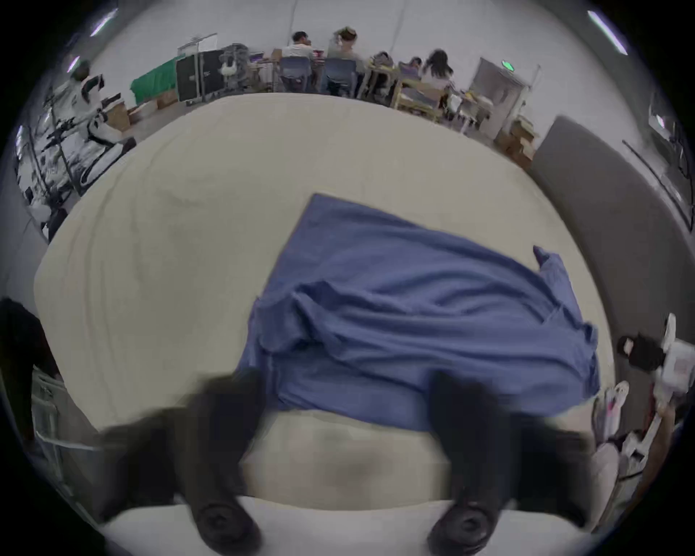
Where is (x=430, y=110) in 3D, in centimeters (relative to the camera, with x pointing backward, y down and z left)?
(-186.7, -209.8, -103.0)

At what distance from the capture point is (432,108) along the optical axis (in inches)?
71.74

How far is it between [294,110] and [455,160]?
0.581 metres

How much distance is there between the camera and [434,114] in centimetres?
190.2

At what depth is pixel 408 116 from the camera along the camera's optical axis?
77.0 centimetres

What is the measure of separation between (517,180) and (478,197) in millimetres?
523

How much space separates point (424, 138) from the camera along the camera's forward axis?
57.6 cm

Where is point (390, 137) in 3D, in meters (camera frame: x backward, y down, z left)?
(-0.503, -0.415, -0.125)

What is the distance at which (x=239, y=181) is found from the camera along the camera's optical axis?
30.4 centimetres

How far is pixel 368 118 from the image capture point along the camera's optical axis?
1.970 ft

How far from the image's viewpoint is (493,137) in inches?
156.10

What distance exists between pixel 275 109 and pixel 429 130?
2.042 ft

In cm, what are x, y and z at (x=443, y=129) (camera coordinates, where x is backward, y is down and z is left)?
(-77.2, -74.4, -47.4)

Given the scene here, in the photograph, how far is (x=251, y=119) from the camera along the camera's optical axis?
0.486 metres

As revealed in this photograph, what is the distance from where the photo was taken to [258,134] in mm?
412
